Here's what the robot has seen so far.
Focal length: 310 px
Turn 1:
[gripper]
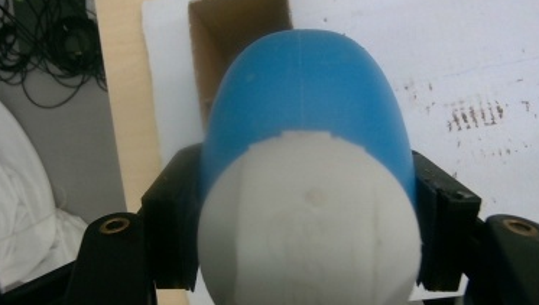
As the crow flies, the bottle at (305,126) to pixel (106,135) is 135.0 centimeters.
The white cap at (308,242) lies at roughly 5.9 centimeters from the camera.
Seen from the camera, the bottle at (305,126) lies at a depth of 7.4 centimeters.
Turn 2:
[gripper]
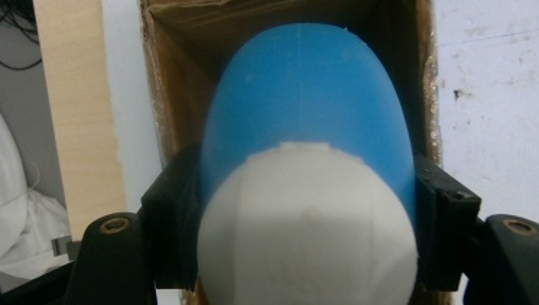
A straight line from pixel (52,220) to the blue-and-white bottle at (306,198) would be 127.1 centimeters long.
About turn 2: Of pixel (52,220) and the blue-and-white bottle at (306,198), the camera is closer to the blue-and-white bottle at (306,198).
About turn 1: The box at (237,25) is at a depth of 37.1 centimeters.
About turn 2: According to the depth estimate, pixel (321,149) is 7.1 centimeters from the camera.
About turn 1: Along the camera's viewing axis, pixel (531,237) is 6.9 centimeters out.
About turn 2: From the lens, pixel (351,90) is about 7.8 centimeters away.
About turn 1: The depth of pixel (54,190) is 127.8 centimeters.
